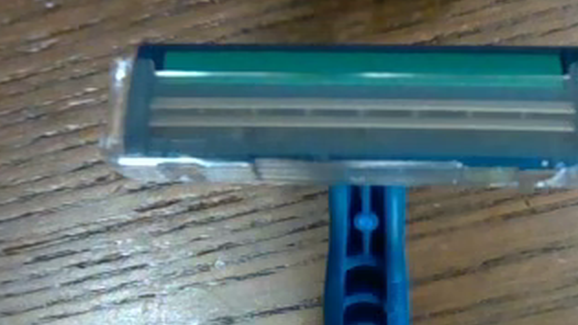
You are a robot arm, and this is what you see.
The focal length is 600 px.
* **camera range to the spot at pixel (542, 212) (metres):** 0.072
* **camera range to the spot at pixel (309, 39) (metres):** 0.065
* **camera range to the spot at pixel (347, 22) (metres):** 0.064
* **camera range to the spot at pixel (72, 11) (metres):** 0.067
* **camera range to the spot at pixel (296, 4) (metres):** 0.064
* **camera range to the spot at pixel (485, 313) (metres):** 0.082
